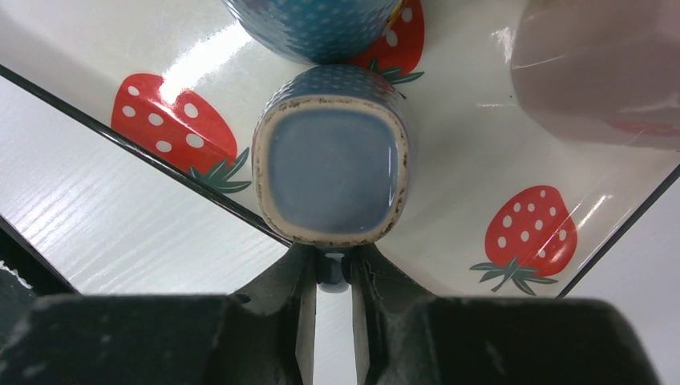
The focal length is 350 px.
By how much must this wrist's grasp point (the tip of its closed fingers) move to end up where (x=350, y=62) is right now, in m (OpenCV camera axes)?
(0.007, -0.080, 0.016)

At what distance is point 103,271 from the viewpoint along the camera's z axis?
0.208 metres

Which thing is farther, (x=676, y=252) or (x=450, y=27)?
(x=676, y=252)

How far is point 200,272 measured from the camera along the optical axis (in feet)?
0.671

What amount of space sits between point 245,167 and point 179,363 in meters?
0.160

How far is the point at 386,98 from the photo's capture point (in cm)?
9.9

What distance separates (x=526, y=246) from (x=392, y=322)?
176 millimetres

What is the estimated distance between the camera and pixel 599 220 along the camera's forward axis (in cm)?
18.1

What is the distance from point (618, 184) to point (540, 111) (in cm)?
6.2

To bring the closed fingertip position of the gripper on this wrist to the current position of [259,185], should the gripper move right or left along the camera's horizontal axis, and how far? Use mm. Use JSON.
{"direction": "left", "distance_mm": 21}

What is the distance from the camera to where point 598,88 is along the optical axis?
11.2 cm

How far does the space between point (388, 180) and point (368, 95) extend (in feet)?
0.076

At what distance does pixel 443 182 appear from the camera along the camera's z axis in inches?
7.20

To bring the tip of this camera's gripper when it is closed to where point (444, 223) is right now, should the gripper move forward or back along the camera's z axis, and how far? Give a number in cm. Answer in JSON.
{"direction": "forward", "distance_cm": 4.0}

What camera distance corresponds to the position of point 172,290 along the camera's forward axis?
209 mm

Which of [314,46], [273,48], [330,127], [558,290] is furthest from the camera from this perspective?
[558,290]

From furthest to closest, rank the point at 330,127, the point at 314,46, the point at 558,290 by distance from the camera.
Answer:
the point at 558,290 > the point at 314,46 > the point at 330,127

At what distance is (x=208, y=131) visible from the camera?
0.589 ft

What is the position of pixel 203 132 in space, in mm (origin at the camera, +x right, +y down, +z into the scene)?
(-70, -32, 180)

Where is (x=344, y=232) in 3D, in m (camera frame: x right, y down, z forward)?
(0.002, 0.011, 0.101)

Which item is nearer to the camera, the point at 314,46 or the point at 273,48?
the point at 314,46

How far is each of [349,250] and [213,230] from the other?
108 mm

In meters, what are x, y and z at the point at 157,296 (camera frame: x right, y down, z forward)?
(-0.018, 0.010, 0.034)

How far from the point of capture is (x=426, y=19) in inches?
6.40

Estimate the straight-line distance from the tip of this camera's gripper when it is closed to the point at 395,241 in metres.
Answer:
0.056

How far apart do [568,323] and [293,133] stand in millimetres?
75

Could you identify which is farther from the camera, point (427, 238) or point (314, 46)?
point (427, 238)
